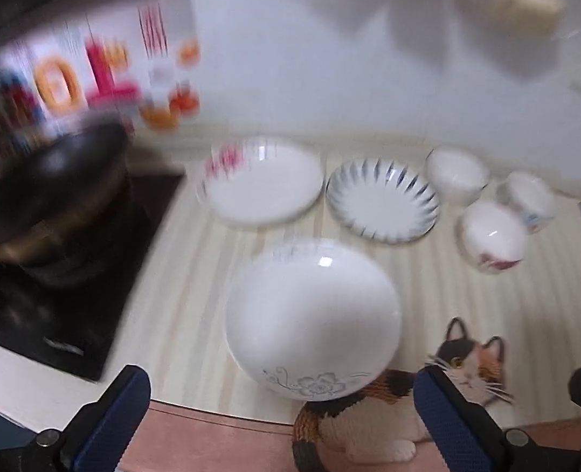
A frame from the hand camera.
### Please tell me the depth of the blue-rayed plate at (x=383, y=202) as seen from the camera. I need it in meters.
about 0.539 meters

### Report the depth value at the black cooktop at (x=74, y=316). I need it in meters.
about 0.402 meters

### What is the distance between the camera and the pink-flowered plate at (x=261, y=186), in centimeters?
about 56.8 centimeters

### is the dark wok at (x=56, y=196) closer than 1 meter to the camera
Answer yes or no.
yes

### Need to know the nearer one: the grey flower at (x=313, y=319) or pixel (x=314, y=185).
the grey flower at (x=313, y=319)

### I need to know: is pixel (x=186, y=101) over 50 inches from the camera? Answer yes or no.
no

